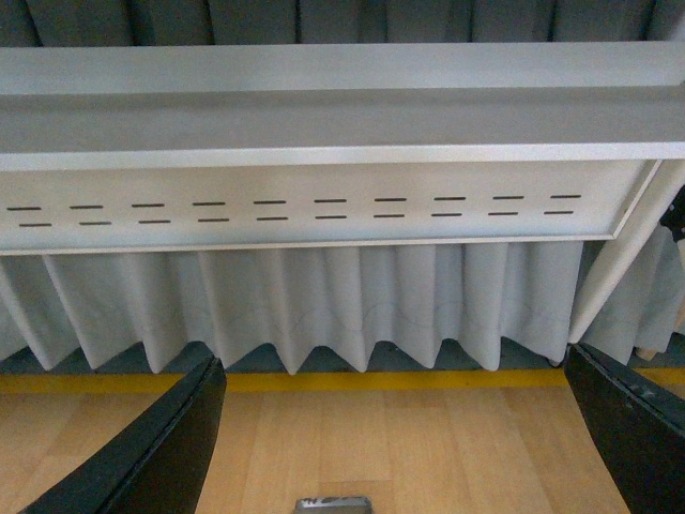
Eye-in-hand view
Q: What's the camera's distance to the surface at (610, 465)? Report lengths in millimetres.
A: 89 millimetres
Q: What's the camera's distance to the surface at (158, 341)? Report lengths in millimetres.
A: 760 millimetres
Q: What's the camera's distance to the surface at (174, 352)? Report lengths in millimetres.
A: 801 millimetres
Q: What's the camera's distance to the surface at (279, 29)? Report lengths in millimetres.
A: 529 millimetres
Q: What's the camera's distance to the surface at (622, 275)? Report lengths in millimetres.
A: 732 millimetres
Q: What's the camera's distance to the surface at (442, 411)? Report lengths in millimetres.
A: 807 millimetres
